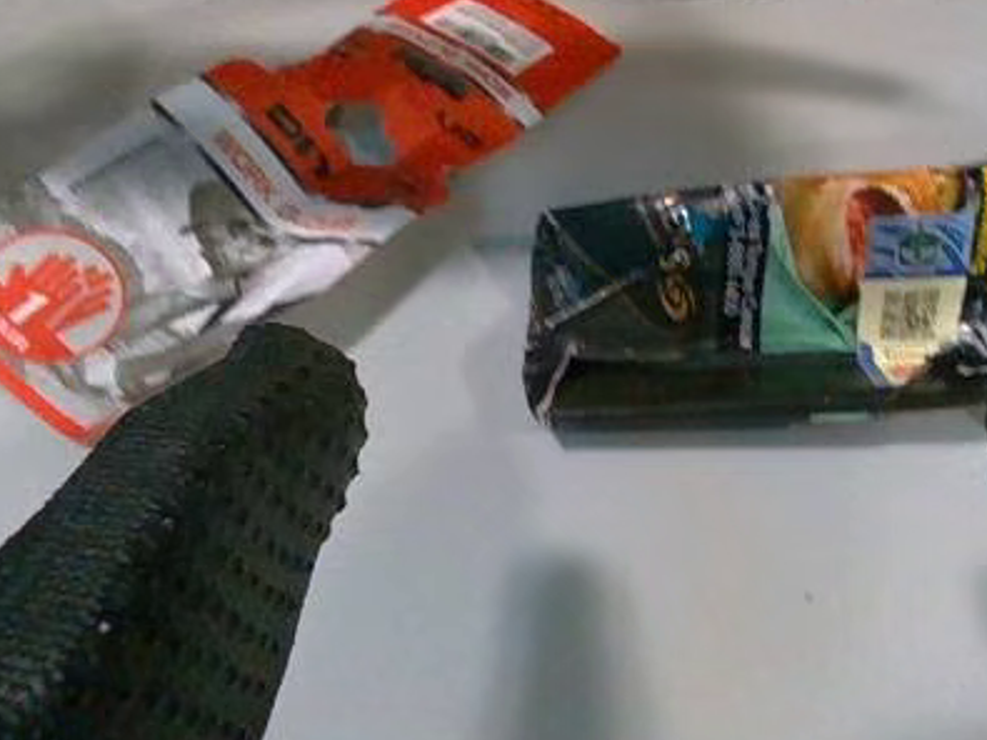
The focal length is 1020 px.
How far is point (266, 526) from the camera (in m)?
0.079
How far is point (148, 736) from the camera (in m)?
0.062
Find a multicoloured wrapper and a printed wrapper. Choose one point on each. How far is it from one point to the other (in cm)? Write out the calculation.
Multicoloured wrapper: pixel (788, 298), depth: about 17.6 cm
Printed wrapper: pixel (83, 236), depth: about 17.4 cm
Offset in the image plane: about 12.2 cm
Depth offset = 17.6 - 17.4 = 0.2 cm
Total distance = sqrt(offset in the image plane^2 + depth offset^2) = sqrt(12.2^2 + 0.2^2) = 12.2 cm
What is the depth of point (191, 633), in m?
0.067
